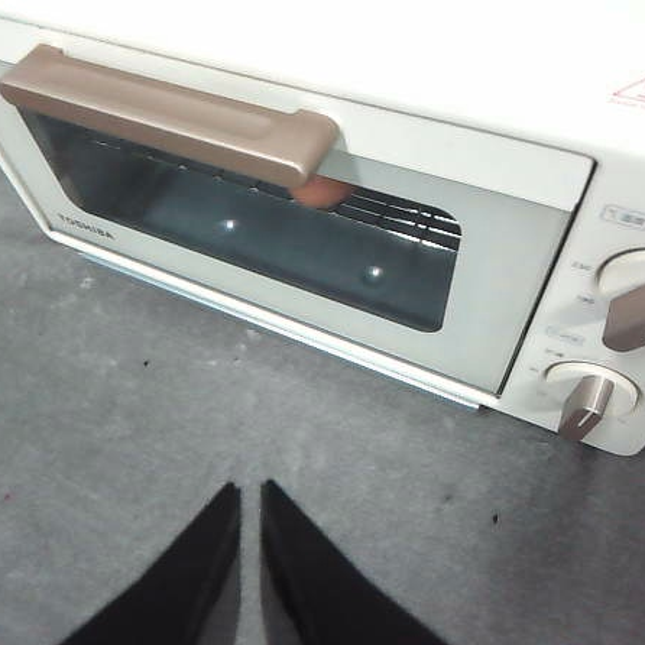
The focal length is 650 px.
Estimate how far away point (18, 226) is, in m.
0.48
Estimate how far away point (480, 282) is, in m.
0.26
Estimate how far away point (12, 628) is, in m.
0.34
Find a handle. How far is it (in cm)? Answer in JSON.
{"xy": [171, 119], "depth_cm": 23.2}
